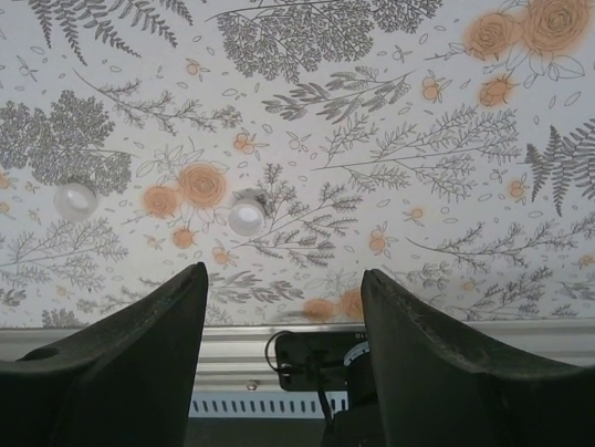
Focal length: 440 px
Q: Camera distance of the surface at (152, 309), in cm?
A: About 10.2 cm.
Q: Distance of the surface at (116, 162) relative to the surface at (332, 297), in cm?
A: They're about 22.4 cm apart.
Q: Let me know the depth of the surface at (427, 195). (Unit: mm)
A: It's 354 mm away.
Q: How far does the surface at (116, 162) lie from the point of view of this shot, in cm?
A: Looks like 35.6 cm.
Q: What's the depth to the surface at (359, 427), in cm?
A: The camera is 32.0 cm from the surface at (359, 427).
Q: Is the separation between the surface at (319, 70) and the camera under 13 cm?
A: no
